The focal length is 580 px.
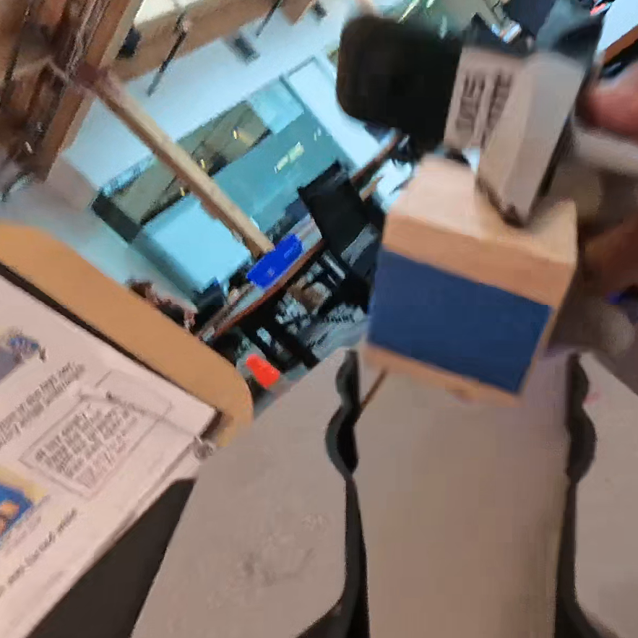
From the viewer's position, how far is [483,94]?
253mm

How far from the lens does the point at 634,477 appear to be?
80 mm

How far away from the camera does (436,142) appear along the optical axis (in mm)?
269

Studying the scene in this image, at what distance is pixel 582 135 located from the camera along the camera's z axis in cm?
14.5

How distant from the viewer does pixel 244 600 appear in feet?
0.238

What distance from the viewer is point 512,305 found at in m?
0.123

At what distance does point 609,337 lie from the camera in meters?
0.172
